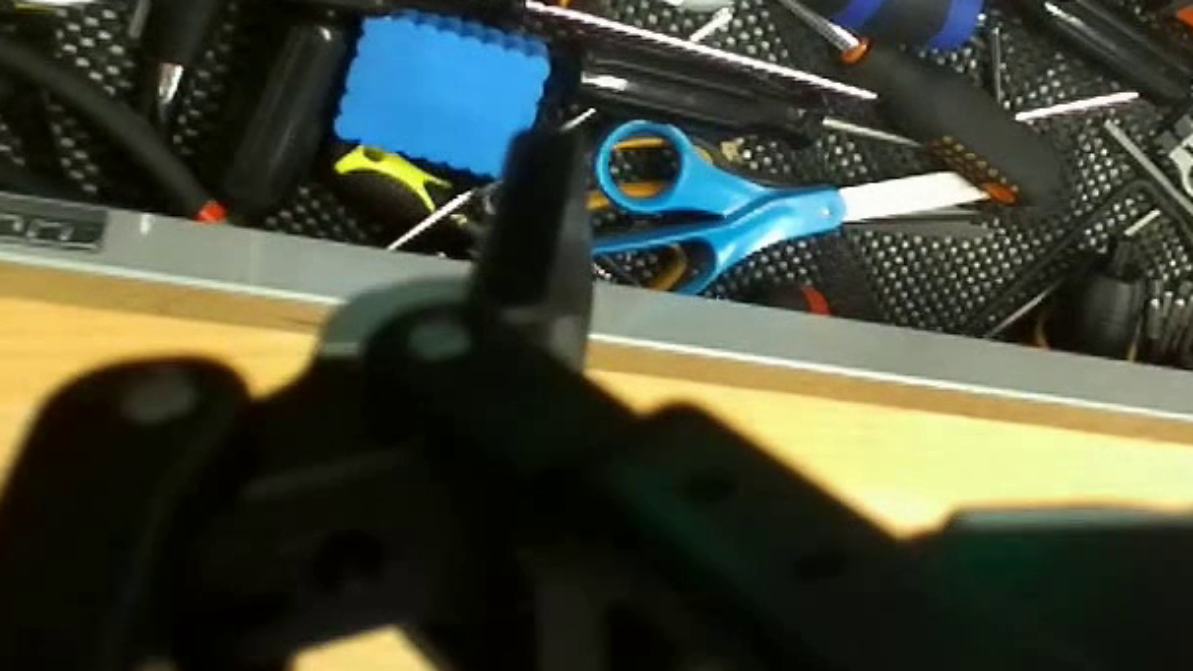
i wonder if the blue block near (x=441, y=89) is wider than 85 millimetres
Yes or no? no
I'd like the distance from the camera to the blue block near (x=441, y=89). No need to be exact. The camera is 438 millimetres from the blue block near (x=441, y=89).
